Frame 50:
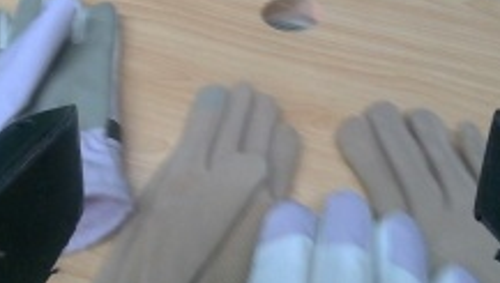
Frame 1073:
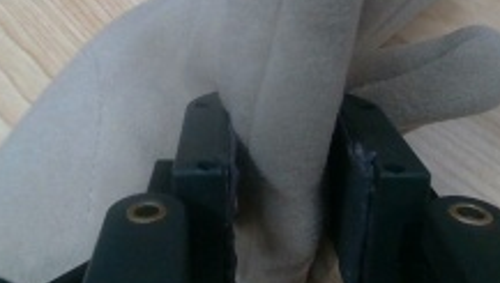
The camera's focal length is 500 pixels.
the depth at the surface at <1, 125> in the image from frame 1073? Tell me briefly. It's roughly 14.7 cm from the lens.
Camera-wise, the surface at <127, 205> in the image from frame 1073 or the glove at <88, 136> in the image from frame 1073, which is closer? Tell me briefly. Should be the surface at <127, 205> in the image from frame 1073.
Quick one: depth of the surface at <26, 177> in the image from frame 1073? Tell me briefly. About 12.1 cm.
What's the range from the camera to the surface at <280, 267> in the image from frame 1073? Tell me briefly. 9.1 cm, roughly.
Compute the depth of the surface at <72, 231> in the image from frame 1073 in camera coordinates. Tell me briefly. The camera is 10.7 cm from the surface at <72, 231> in the image from frame 1073.
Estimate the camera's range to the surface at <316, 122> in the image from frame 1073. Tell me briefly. Its depth is about 8.2 cm.
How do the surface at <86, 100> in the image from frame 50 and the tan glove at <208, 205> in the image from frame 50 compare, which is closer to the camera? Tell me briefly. The tan glove at <208, 205> in the image from frame 50.
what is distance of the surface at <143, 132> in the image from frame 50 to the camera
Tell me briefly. The surface at <143, 132> in the image from frame 50 sits about 33.9 cm away.
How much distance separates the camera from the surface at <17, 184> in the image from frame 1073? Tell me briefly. Approximately 12.1 cm.
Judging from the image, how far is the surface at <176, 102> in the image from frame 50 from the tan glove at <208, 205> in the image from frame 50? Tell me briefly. About 10.6 cm, straight-line.
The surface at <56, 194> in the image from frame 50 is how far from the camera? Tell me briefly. 8.2 cm or so.
